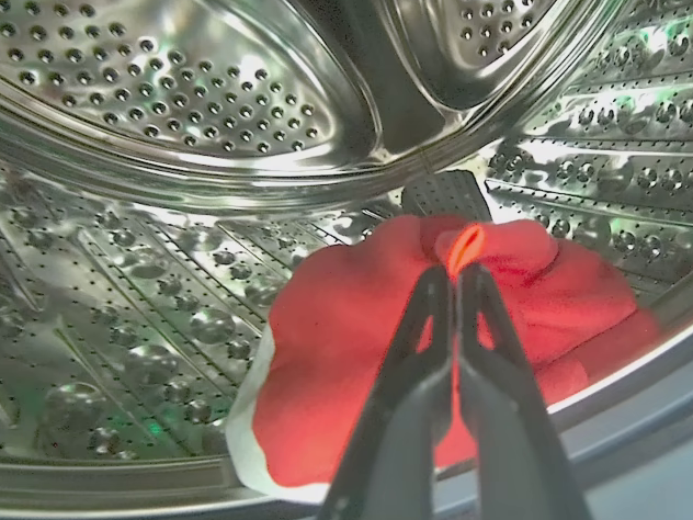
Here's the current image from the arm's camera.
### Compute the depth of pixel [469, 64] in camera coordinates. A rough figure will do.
About 40 centimetres

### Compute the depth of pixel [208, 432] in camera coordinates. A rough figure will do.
About 23 centimetres

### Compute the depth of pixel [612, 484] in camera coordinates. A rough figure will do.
About 19 centimetres

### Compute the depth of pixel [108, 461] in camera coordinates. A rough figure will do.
About 20 centimetres

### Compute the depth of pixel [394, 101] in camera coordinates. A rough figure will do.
About 41 centimetres

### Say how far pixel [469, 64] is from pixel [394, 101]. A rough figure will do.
About 6 centimetres

